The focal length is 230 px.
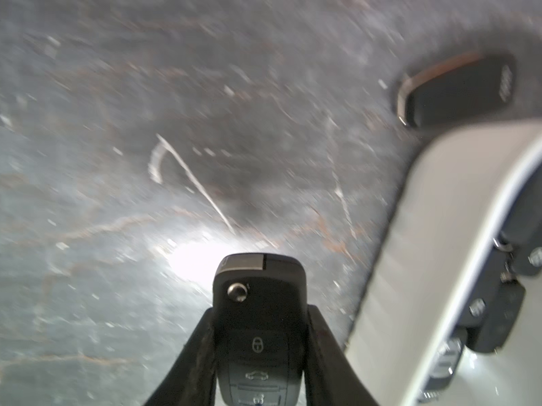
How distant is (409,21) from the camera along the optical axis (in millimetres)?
135

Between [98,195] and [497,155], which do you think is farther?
[98,195]

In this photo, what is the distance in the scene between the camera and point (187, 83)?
121 mm

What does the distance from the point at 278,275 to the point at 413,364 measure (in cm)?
9.9

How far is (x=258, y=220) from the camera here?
0.151m

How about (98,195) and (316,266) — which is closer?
(98,195)

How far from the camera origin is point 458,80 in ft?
0.434

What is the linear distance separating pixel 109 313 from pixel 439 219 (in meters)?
0.206

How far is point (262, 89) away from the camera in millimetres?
130

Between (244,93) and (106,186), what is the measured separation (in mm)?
95

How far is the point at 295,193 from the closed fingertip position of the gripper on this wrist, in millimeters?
78

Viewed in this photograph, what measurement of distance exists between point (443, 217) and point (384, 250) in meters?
0.053

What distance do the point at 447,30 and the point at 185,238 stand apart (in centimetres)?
20.3

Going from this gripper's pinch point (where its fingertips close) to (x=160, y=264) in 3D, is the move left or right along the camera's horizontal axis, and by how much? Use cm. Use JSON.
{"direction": "left", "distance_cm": 6.8}

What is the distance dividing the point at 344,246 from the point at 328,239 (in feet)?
0.047

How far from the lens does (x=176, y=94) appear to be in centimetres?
12.2

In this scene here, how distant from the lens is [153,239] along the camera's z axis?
141 millimetres

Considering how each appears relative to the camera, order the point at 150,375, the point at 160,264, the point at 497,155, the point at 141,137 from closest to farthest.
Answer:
the point at 497,155, the point at 141,137, the point at 160,264, the point at 150,375

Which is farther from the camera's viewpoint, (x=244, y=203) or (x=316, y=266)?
(x=316, y=266)

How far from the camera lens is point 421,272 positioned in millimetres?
128

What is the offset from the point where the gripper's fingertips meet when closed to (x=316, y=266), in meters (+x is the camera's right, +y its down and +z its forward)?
(0.037, -0.004, 0.072)

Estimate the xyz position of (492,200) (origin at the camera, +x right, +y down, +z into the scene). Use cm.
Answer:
(9.2, -0.1, 9.9)

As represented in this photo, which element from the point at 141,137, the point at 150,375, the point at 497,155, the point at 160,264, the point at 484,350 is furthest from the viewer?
the point at 484,350

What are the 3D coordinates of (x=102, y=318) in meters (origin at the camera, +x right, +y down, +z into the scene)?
(-0.113, 0.072, 0.149)

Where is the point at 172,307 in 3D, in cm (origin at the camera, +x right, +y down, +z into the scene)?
(-6.8, 6.8, 15.7)

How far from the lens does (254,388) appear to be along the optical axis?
8.6 centimetres

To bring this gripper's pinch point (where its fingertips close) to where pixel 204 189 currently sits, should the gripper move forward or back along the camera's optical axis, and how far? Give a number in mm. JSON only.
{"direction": "forward", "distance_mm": 42}
